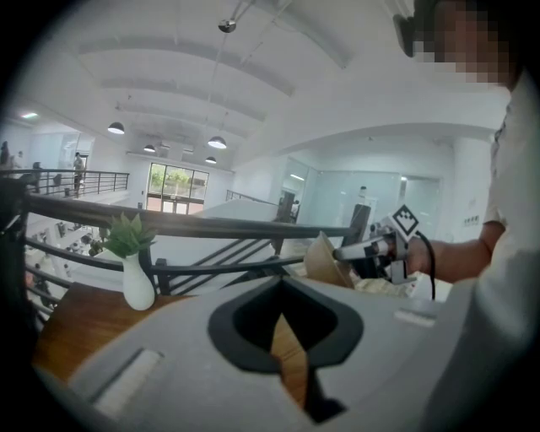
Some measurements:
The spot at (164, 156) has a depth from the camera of 4.62 meters.
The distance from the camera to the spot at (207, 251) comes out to 1.87 meters.
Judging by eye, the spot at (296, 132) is 2.20 meters from the camera.
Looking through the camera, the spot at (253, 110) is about 3.35 meters away.
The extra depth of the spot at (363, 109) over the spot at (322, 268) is 0.93 meters.
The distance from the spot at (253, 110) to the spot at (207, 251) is 4.17 meters.
